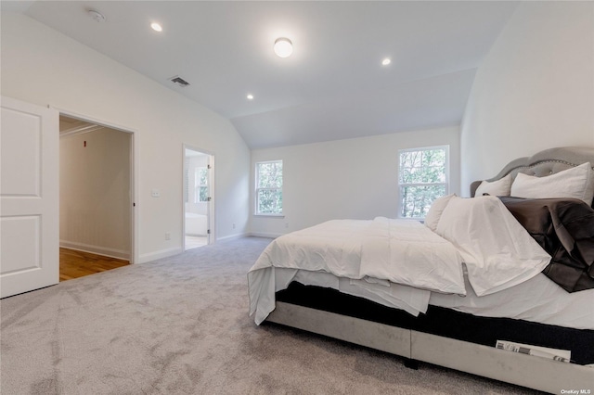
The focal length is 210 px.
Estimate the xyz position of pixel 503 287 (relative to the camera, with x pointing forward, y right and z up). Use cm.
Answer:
(104, 101, -44)

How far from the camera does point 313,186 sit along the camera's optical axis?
5.25 m

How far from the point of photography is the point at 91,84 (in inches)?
110

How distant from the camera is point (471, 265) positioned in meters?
1.10

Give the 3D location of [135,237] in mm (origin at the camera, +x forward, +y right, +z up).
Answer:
(3246, -2466, -615)

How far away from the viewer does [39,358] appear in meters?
1.30

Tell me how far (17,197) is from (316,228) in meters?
3.07

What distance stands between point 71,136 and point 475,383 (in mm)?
6475

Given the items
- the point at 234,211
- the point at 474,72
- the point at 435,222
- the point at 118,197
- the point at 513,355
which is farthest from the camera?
the point at 234,211

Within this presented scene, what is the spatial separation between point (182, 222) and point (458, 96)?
521 centimetres

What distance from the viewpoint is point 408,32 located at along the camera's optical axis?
2365 millimetres

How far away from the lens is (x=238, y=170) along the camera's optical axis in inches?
215

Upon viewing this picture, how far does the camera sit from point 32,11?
7.28ft

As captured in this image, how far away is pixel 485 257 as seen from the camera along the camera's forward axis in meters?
1.14

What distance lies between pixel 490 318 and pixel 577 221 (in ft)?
1.98

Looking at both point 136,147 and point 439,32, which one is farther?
point 136,147

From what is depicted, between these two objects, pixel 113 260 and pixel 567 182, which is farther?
pixel 113 260

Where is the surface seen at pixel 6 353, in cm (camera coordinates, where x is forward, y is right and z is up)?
(133, -181, -98)

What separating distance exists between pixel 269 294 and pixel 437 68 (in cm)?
365

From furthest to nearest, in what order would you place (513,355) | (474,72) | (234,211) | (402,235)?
(234,211), (474,72), (402,235), (513,355)

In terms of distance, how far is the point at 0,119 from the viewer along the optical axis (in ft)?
6.75

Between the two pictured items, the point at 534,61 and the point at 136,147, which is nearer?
the point at 534,61

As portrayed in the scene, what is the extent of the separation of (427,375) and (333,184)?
13.3ft
